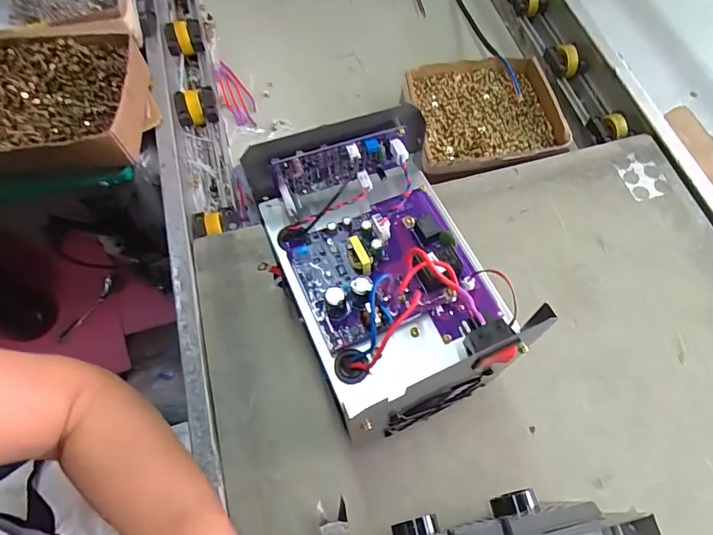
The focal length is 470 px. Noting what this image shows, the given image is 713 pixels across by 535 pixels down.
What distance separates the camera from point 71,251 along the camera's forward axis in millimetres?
866

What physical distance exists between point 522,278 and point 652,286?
14.6 cm

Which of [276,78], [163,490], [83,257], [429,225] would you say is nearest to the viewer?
[163,490]

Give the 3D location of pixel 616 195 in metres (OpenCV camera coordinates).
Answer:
(0.323, -0.089, 0.562)

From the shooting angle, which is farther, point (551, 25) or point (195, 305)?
point (551, 25)

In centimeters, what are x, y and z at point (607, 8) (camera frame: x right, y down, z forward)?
(41.2, -42.5, 74.8)

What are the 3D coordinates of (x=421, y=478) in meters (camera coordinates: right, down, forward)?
(0.060, 0.192, 0.425)

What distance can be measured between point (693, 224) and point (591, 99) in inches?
9.87

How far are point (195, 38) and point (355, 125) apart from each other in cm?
57.2

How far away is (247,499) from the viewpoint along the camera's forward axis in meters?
0.425

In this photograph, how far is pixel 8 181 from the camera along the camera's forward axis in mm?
592

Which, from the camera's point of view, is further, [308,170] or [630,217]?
[630,217]

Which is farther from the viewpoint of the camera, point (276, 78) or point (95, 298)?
point (276, 78)

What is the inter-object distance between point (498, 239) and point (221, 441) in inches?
14.33

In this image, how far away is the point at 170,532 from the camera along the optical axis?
0.312 metres

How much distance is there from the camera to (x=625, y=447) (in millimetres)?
439

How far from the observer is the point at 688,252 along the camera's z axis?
1.705ft

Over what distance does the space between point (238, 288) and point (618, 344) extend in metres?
0.416

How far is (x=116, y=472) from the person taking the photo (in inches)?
12.55

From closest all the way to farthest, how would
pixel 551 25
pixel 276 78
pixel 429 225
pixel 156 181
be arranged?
pixel 429 225 → pixel 156 181 → pixel 551 25 → pixel 276 78

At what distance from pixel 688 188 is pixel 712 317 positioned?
0.562 feet

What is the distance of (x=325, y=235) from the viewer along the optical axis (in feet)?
1.275

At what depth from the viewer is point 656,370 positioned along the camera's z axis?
18.47 inches
